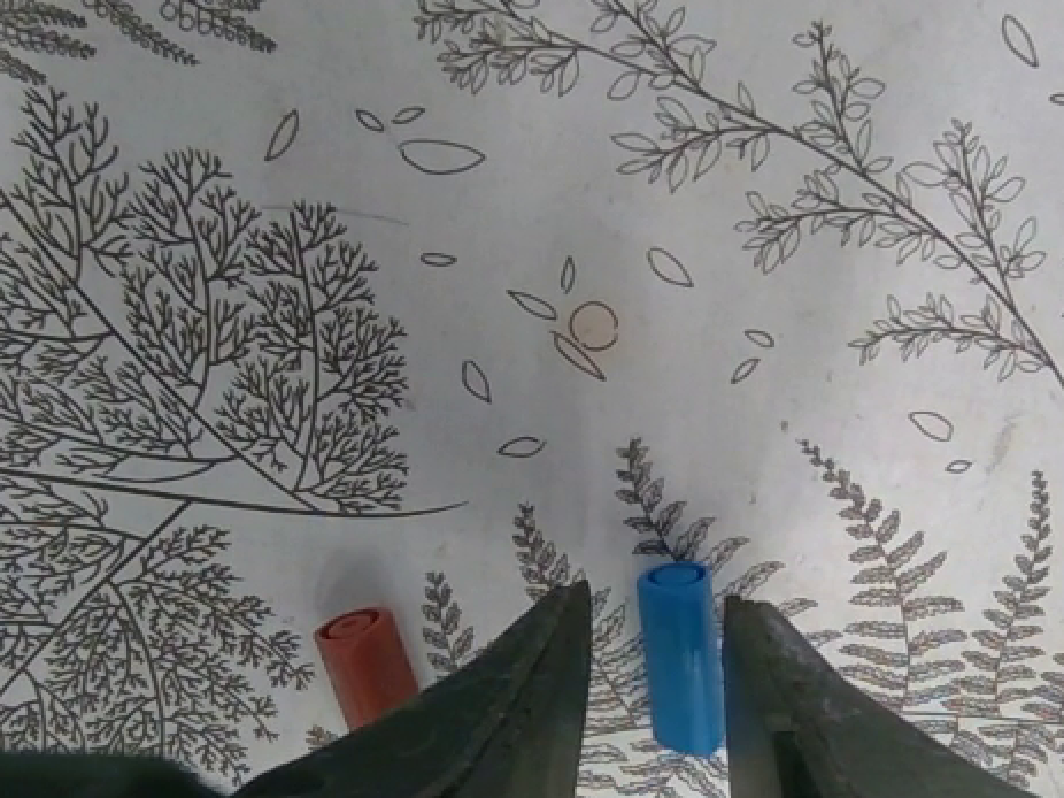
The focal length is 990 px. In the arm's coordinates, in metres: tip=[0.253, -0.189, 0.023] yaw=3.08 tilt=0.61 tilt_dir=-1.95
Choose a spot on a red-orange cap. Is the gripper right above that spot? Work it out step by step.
Red-orange cap: pixel (366, 658)
Going straight down, the gripper lands at: (634, 596)
Error right in the image ≈ -0.043 m
Error up in the image ≈ -0.006 m
Image right, in the arm's axes = (cos(yaw), sin(yaw)) = (cos(3.08), sin(3.08)) = (-0.998, 0.062)
Image up, in the arm's axes = (-sin(yaw), cos(yaw)) = (-0.062, -0.998)
Move = error right × image right + error up × image up = -0.043 × (-0.998, 0.062) + (-0.006) × (-0.062, -0.998) = (0.043, 0.003) m
Goal = tip + move = (0.253, -0.189) + (0.043, 0.003) = (0.296, -0.186) m
Distance to move = √(0.043² + 0.003²) = 0.043 m
Lined up (within 0.02 m)? 0.043 ≥ 0.02, so no
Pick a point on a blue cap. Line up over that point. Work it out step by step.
Blue cap: pixel (681, 656)
Going straight down, the gripper lands at: (634, 596)
Error right in the image ≈ 0.007 m
Error up in the image ≈ -0.010 m
Image right, in the arm's axes = (cos(yaw), sin(yaw)) = (cos(3.08), sin(3.08)) = (-0.998, 0.062)
Image up, in the arm's axes = (-sin(yaw), cos(yaw)) = (-0.062, -0.998)
Move = error right × image right + error up × image up = 0.007 × (-0.998, 0.062) + (-0.010) × (-0.062, -0.998) = (-0.006, 0.010) m
Goal = tip + move = (0.253, -0.189) + (-0.006, 0.010) = (0.247, -0.179) m
Distance to move = √((-0.006)² + 0.010²) = 0.012 m
Lined up before moving (within 0.02 m)? 0.012 < 0.02, so yes
